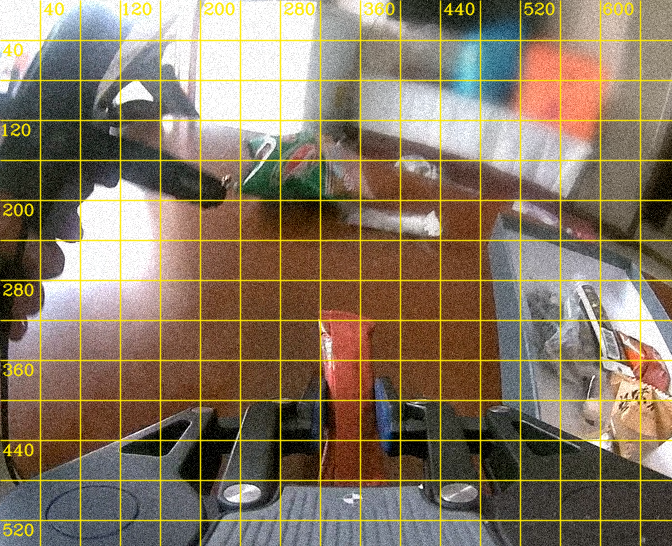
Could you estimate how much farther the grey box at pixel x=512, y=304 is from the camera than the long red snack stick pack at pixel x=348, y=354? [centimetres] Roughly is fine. 11 cm
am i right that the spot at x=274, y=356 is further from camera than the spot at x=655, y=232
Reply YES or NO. NO
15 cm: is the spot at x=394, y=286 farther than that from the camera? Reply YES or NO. YES
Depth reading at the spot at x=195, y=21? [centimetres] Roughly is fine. 182 cm
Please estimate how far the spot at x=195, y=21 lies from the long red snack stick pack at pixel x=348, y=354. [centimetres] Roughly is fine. 256 cm
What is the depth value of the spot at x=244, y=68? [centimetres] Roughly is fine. 194 cm
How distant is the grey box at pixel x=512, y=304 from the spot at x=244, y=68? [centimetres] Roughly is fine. 225 cm
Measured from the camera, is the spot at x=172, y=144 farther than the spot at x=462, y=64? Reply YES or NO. NO
